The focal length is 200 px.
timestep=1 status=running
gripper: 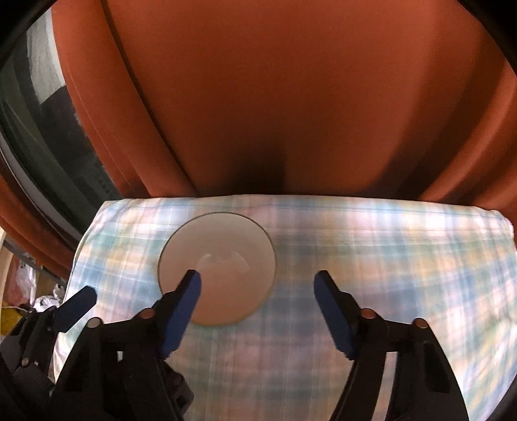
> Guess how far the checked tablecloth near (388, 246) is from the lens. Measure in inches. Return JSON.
{"result_in": 10.0}
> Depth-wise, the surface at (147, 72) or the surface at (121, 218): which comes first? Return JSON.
{"result": "surface at (147, 72)"}
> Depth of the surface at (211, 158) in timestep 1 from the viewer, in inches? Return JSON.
{"result_in": 10.4}
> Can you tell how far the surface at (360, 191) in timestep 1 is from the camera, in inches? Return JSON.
{"result_in": 12.1}
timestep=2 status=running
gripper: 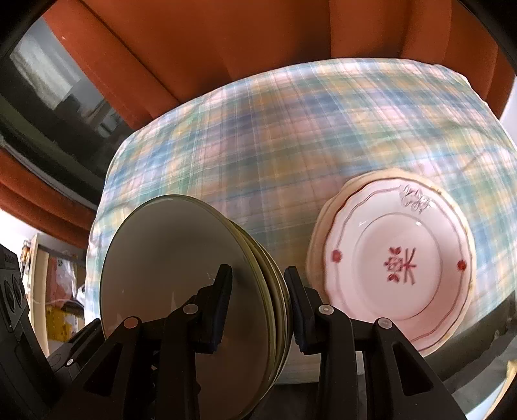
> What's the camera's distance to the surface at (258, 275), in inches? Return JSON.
{"result_in": 3.1}
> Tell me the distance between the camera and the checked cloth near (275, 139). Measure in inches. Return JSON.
{"result_in": 11.9}
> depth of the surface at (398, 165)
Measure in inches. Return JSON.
{"result_in": 8.9}
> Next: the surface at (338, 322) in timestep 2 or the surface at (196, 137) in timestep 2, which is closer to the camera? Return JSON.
{"result": "surface at (338, 322) in timestep 2"}
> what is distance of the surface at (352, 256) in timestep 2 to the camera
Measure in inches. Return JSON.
{"result_in": 6.8}
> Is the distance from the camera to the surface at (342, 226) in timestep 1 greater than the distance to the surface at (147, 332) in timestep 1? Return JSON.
{"result": true}
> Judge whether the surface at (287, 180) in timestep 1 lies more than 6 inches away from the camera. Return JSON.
{"result": true}
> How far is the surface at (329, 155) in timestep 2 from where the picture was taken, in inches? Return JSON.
{"result_in": 10.3}
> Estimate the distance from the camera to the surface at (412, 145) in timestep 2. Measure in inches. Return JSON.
{"result_in": 9.0}
